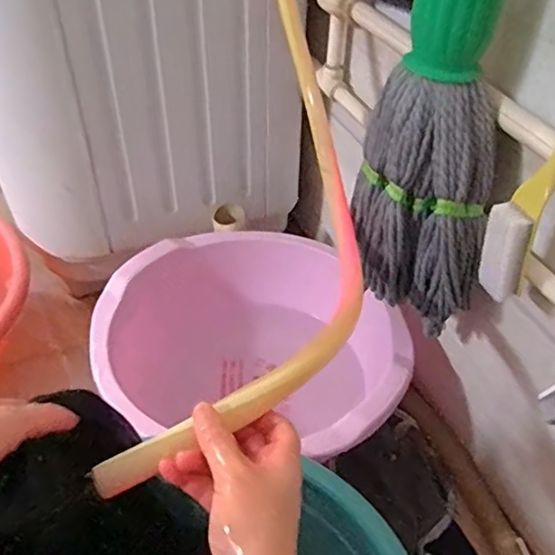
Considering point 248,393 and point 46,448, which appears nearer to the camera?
point 248,393

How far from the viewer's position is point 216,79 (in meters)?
0.824

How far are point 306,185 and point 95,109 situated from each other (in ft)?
1.307

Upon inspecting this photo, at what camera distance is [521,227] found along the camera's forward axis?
0.472m

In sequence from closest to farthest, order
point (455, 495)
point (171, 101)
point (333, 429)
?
point (333, 429) → point (455, 495) → point (171, 101)

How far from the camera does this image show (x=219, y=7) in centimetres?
76.3

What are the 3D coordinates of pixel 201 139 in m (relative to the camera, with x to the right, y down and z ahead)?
(-0.107, -0.197, 0.877)

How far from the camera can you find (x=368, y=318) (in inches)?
29.18

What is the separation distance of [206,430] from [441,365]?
20.18 inches

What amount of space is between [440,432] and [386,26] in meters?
0.530

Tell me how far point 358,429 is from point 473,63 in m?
0.382

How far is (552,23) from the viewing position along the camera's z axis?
19.37 inches

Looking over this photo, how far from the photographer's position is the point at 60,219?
89.0 centimetres

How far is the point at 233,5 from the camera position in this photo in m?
0.763

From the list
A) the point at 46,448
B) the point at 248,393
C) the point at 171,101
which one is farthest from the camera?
the point at 171,101

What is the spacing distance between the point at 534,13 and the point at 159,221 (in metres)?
0.596

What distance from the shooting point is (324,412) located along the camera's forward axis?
2.128 feet

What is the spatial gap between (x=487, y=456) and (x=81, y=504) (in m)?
0.482

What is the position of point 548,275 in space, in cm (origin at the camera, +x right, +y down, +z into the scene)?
(25.2, -0.2, 53.2)

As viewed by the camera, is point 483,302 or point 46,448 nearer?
point 46,448

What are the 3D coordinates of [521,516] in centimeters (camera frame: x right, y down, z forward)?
(29.4, 28.8, 67.7)

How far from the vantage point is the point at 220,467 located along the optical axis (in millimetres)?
340

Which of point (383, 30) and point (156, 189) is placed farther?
point (156, 189)
